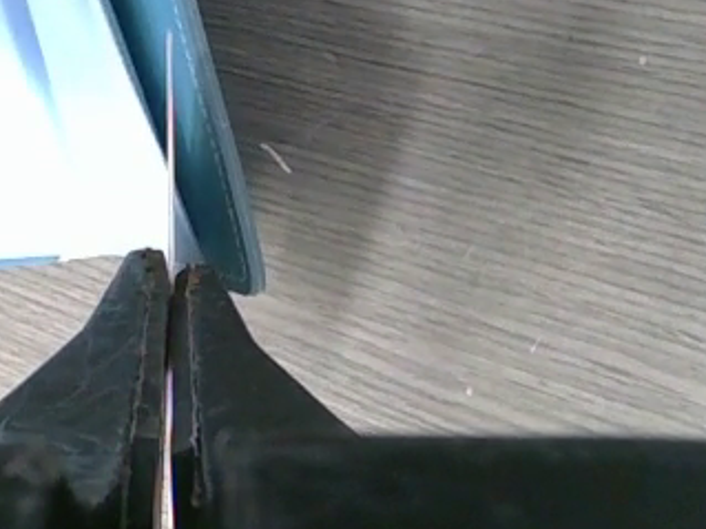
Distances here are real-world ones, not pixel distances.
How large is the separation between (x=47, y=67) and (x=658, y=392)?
0.149 meters

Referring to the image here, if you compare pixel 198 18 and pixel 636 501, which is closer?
pixel 636 501

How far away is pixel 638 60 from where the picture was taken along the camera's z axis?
19.5cm

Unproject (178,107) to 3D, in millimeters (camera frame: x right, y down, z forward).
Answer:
(-34, -31, 183)

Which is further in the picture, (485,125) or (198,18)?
(485,125)

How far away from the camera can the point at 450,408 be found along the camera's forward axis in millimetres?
238

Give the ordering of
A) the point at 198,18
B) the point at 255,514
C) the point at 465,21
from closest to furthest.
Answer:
the point at 255,514
the point at 198,18
the point at 465,21

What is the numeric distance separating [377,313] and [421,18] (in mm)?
71

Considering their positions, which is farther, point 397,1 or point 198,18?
point 397,1

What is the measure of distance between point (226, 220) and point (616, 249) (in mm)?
81

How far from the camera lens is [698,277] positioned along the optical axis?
0.206 meters

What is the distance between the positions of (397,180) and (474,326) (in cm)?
3.8

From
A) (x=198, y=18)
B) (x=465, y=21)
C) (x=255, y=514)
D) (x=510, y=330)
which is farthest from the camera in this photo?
(x=510, y=330)

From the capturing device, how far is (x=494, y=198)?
21.5 centimetres

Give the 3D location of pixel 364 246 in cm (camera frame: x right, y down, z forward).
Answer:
(0.2, -0.5, 23.1)

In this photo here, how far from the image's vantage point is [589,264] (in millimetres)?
213

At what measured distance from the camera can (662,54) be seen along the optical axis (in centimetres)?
19.3

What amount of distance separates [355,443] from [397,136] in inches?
7.31

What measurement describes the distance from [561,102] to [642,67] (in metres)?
0.017

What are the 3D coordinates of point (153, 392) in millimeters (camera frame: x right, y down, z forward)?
(-19, 12, 90)

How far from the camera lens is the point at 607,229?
209 millimetres

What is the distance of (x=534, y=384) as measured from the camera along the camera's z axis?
0.746 feet

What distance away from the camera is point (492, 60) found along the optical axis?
0.671ft
